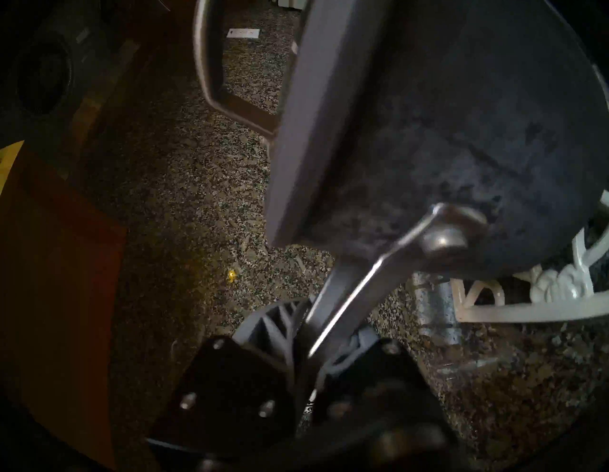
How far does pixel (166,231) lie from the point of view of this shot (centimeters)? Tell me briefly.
The distance from the camera to pixel (166,231) is 43.7 centimetres.

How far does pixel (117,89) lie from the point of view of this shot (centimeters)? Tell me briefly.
The distance from the camera to pixel (117,89) is 51.0 centimetres.

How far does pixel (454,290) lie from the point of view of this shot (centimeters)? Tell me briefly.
The distance from the camera to pixel (454,290) is 16.6 centimetres.

